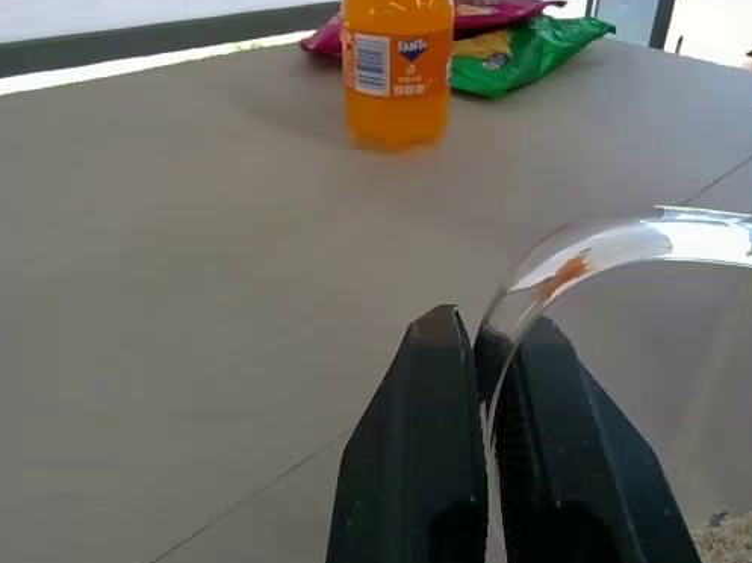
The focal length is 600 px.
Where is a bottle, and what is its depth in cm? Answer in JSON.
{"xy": [398, 5], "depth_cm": 31.2}
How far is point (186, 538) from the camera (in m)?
0.147
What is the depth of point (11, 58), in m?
0.562
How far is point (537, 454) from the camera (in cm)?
6.4
